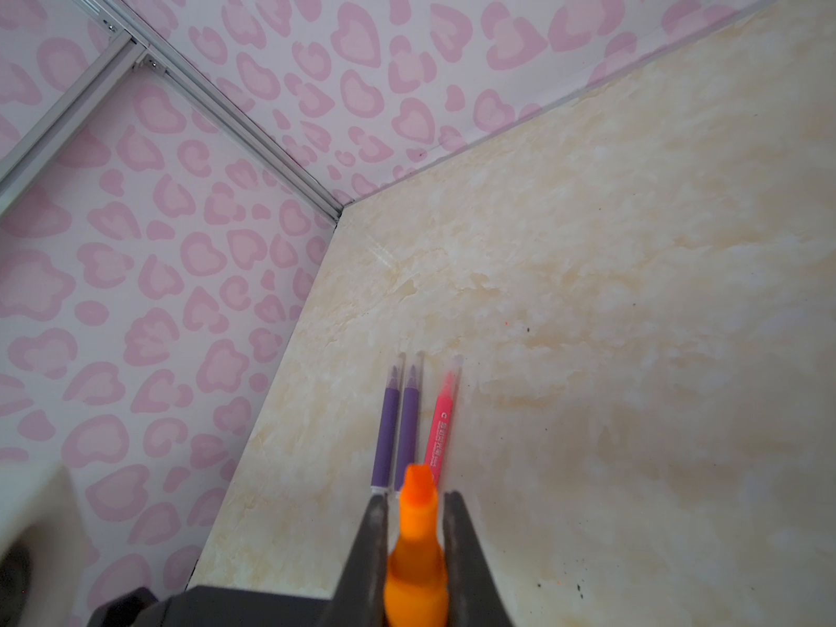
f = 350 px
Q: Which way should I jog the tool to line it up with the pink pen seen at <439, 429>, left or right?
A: right
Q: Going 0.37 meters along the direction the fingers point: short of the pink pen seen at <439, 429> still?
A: no
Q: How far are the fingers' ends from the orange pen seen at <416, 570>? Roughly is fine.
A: 0.03 meters
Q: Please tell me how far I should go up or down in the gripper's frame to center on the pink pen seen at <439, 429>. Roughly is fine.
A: down by 0.14 meters
